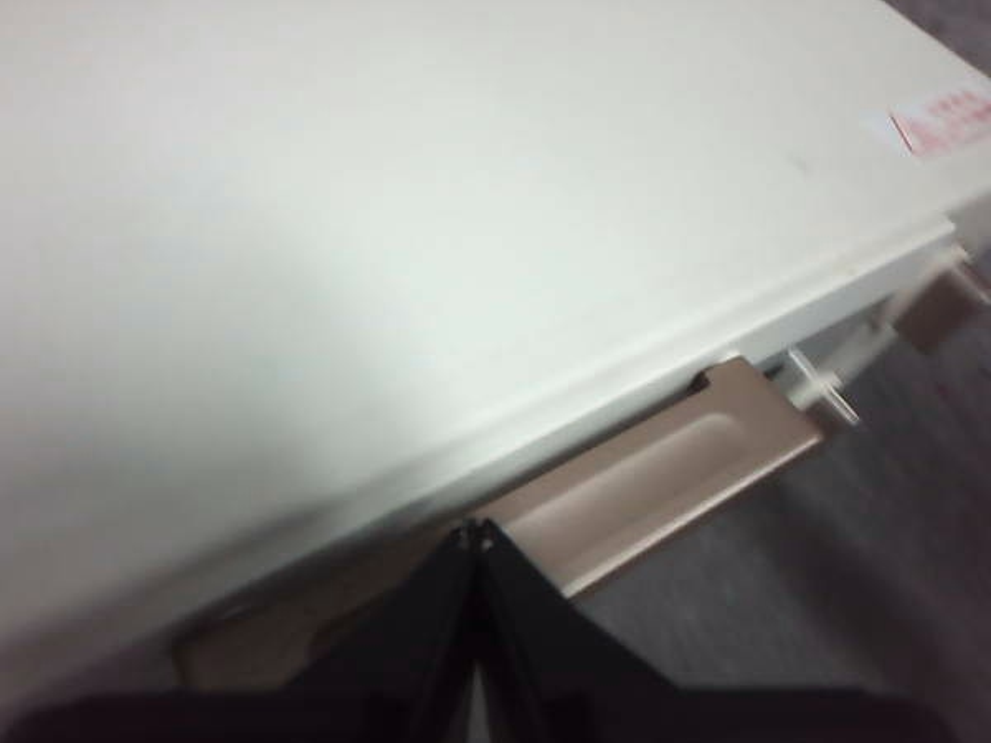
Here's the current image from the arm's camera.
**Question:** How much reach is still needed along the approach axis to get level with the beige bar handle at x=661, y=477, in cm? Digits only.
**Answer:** 2.9

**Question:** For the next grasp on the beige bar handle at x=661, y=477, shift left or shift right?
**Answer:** right

